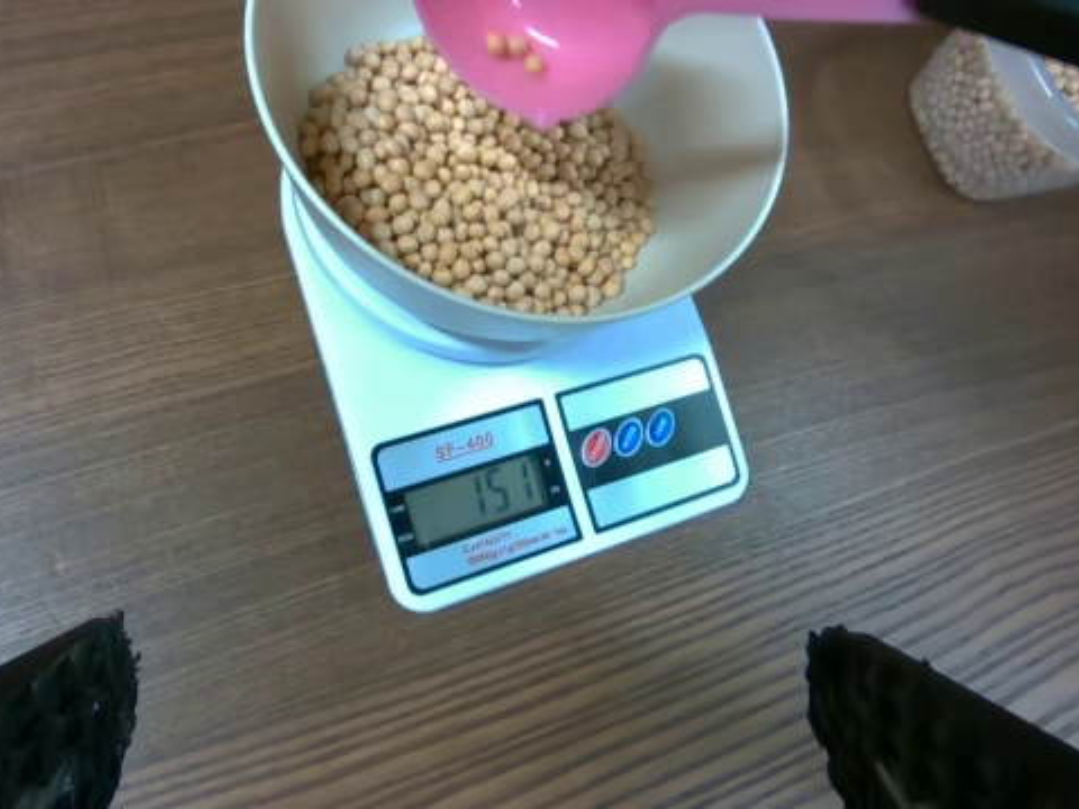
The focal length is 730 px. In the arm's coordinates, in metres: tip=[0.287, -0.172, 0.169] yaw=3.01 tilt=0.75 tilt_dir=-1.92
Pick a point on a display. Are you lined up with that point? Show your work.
Display: pixel (479, 497)
Spot straight below the gripper: (387, 630)
Offset right in the image ≈ 0.030 m
Offset up in the image ≈ 0.047 m
Image right, in the arm's axes = (cos(yaw), sin(yaw)) = (cos(3.01), sin(3.01)) = (-0.991, 0.131)
Image up, in the arm's axes = (-sin(yaw), cos(yaw)) = (-0.131, -0.991)
Move = offset right × image right + offset up × image up = 0.030 × (-0.991, 0.131) + 0.047 × (-0.131, -0.991) = (-0.036, -0.043) m
Goal = tip + move = (0.287, -0.172) + (-0.036, -0.043) = (0.251, -0.215) m
Distance to move = √((-0.036)² + (-0.043)²) = 0.056 m
Lined up (within 0.02 m)? 0.056 ≥ 0.02, so no
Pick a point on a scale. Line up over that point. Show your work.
Scale: pixel (540, 450)
Spot straight below the gripper: (387, 630)
Offset right in the image ≈ 0.053 m
Offset up in the image ≈ 0.066 m
Image right, in the arm's axes = (cos(yaw), sin(yaw)) = (cos(3.01), sin(3.01)) = (-0.991, 0.131)
Image up, in the arm's axes = (-sin(yaw), cos(yaw)) = (-0.131, -0.991)
Move = offset right × image right + offset up × image up = 0.053 × (-0.991, 0.131) + 0.066 × (-0.131, -0.991) = (-0.061, -0.058) m
Goal = tip + move = (0.287, -0.172) + (-0.061, -0.058) = (0.226, -0.230) m
Distance to move = √((-0.061)² + (-0.058)²) = 0.084 m
Lined up before moving (within 0.02 m)? 0.084 ≥ 0.02, so no
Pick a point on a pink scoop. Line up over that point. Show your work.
Pink scoop: pixel (590, 34)
Spot straight below the gripper: (387, 630)
Offset right in the image ≈ 0.039 m
Offset up in the image ≈ 0.157 m
Image right, in the arm's axes = (cos(yaw), sin(yaw)) = (cos(3.01), sin(3.01)) = (-0.991, 0.131)
Image up, in the arm's axes = (-sin(yaw), cos(yaw)) = (-0.131, -0.991)
Move = offset right × image right + offset up × image up = 0.039 × (-0.991, 0.131) + 0.157 × (-0.131, -0.991) = (-0.059, -0.150) m
Goal = tip + move = (0.287, -0.172) + (-0.059, -0.150) = (0.228, -0.322) m
Distance to move = √((-0.059)² + (-0.150)²) = 0.161 m
Lined up before moving (within 0.02 m)? 0.161 ≥ 0.02, so no
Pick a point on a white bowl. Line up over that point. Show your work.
White bowl: pixel (704, 100)
Spot straight below the gripper: (387, 630)
Offset right in the image ≈ 0.101 m
Offset up in the image ≈ 0.185 m
Image right, in the arm's axes = (cos(yaw), sin(yaw)) = (cos(3.01), sin(3.01)) = (-0.991, 0.131)
Image up, in the arm's axes = (-sin(yaw), cos(yaw)) = (-0.131, -0.991)
Move = offset right × image right + offset up × image up = 0.101 × (-0.991, 0.131) + 0.185 × (-0.131, -0.991) = (-0.124, -0.170) m
Goal = tip + move = (0.287, -0.172) + (-0.124, -0.170) = (0.163, -0.342) m
Distance to move = √((-0.124)² + (-0.170)²) = 0.210 m
Lined up before moving (within 0.02 m)? 0.210 ≥ 0.02, so no
